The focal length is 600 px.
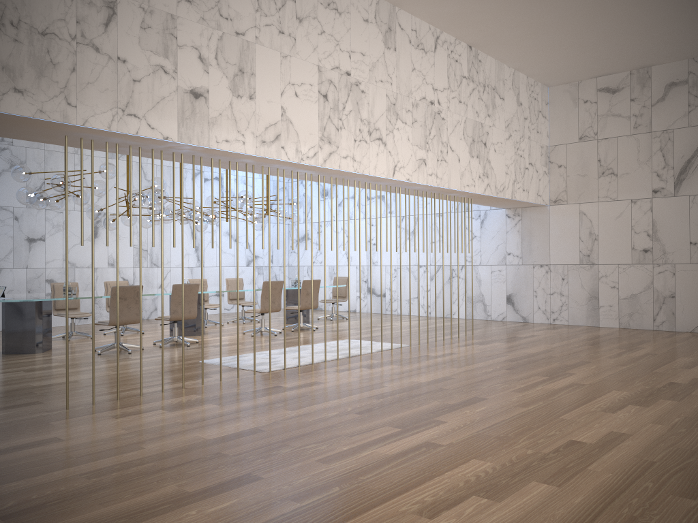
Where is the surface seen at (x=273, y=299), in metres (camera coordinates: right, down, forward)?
(-1.38, 0.70, 11.06)

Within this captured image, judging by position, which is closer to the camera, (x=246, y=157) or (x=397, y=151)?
(x=246, y=157)

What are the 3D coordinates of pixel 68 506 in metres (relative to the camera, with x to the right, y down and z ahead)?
(-1.49, 1.30, 3.21)

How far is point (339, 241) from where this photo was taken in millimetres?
16677

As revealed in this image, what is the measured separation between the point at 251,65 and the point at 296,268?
1138 centimetres

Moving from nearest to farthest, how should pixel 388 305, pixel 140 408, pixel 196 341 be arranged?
pixel 140 408 < pixel 196 341 < pixel 388 305

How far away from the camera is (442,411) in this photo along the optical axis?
5.22 meters

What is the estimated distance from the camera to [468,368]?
735cm

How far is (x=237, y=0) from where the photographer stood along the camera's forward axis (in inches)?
257

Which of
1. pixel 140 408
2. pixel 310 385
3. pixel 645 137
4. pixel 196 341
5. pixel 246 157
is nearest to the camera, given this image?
pixel 140 408

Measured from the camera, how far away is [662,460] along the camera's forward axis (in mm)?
3885

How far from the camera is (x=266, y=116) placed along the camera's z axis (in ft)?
22.4

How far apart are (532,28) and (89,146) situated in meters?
6.97

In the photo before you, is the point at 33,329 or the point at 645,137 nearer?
the point at 33,329

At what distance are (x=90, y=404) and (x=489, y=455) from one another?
3.69 metres

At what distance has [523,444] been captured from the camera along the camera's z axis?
4260 millimetres

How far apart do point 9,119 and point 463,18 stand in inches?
262

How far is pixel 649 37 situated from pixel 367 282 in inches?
340

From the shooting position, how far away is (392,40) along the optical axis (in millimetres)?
8638

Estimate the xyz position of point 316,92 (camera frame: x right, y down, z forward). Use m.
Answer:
(-0.40, -2.08, 7.45)

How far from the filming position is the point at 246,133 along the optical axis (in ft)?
21.7

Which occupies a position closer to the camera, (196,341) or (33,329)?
(33,329)

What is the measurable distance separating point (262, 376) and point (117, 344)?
1760 millimetres
